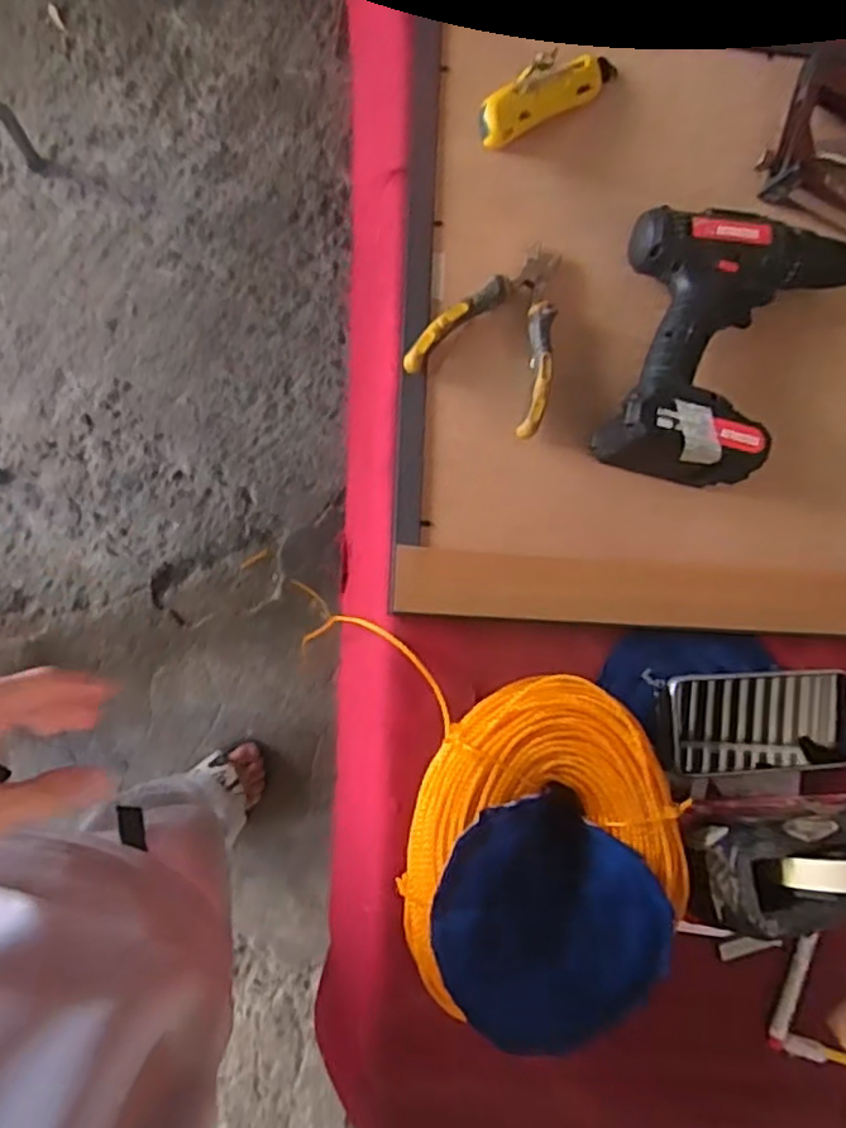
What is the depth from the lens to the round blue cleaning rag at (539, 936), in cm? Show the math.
Edges: (459, 838), (641, 1005)
Physical size across the view ~ 15.4 cm
Size in the image = sqrt((641 - 459)**2 + (1005 - 838)**2) = 247 px
Focal length ~ 760 px
Depth = focal length * physical size / size in the image = 760 * 15.4 / 247 = 47.4 cm
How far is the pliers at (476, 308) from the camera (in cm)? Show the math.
Edges: (529, 254), (529, 439)
Physical size across the view ~ 14.1 cm
Size in the image = 439 - 254 = 185 px
Depth = focal length * physical size / size in the image = 760 * 14.1 / 185 = 57.9 cm
